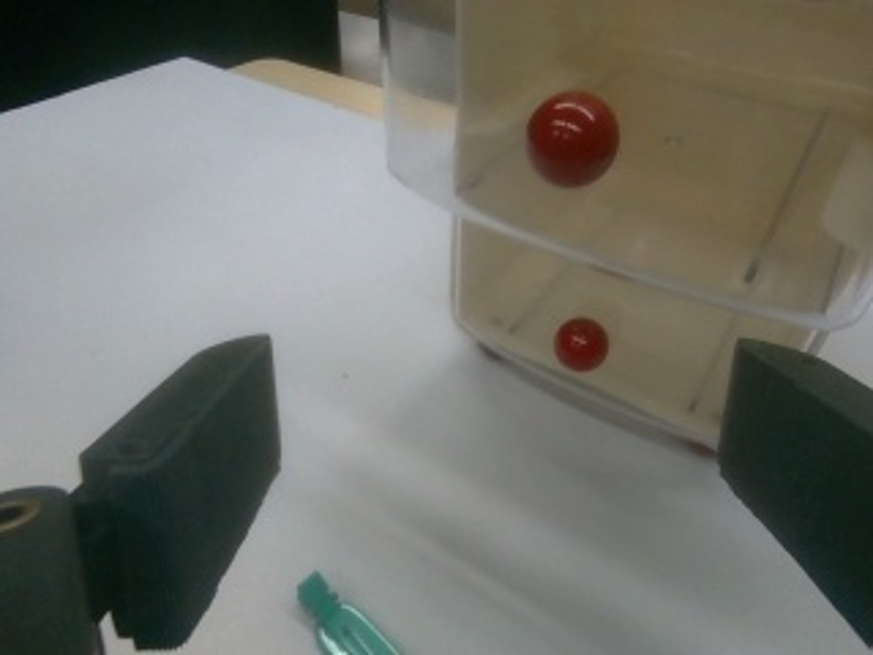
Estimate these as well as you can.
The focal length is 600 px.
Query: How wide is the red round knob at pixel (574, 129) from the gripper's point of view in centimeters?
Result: 1.6 cm
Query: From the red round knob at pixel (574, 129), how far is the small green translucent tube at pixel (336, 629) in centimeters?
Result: 15.4 cm
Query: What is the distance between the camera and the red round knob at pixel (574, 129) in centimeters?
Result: 10.6 cm
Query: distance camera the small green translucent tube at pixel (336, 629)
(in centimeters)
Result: 17.7 cm
